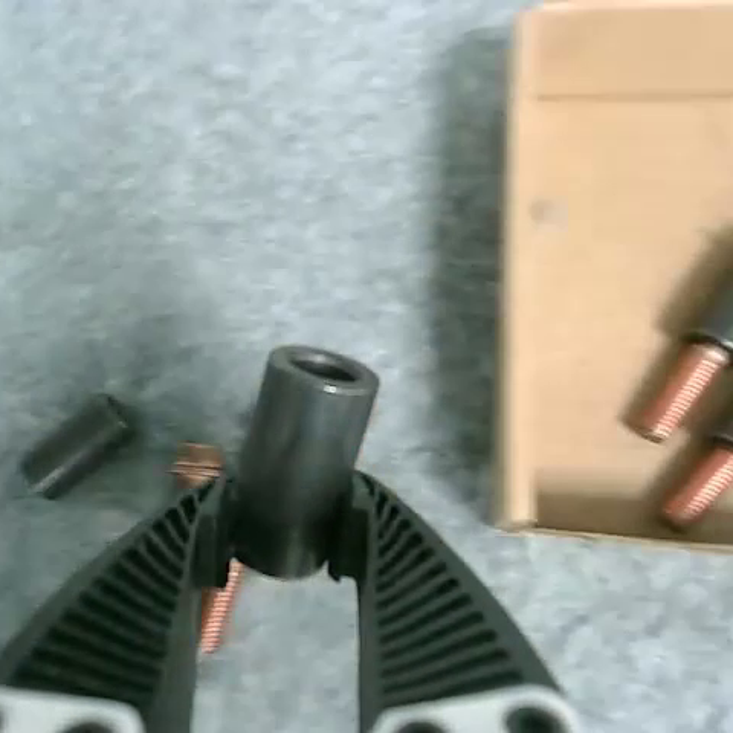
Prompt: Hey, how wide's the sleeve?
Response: I'd put it at 0.019 meters.

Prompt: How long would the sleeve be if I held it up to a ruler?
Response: 0.040 meters, roughly.

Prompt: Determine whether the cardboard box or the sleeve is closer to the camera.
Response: That would be the sleeve.

